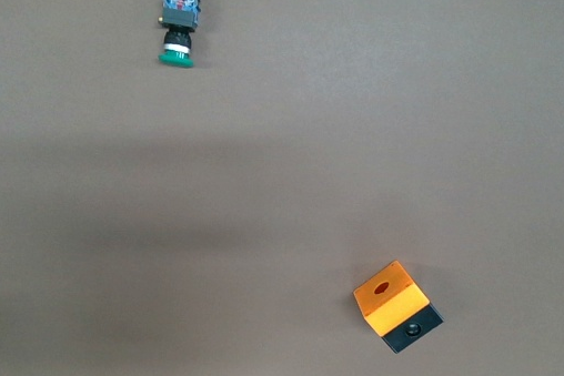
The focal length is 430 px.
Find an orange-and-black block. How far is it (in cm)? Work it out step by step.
Pixel: (395, 307)
Endpoints: (373, 277), (418, 338)
Apparent span = sqrt((418 - 373)**2 + (338 - 277)**2) = 76 px
True span ~ 9.3 cm
Distance = focal length * true span / apparent span = 430 * 9.3 / 76 = 52.6 cm
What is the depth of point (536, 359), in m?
0.614
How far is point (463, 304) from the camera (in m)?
0.587
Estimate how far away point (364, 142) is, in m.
0.518
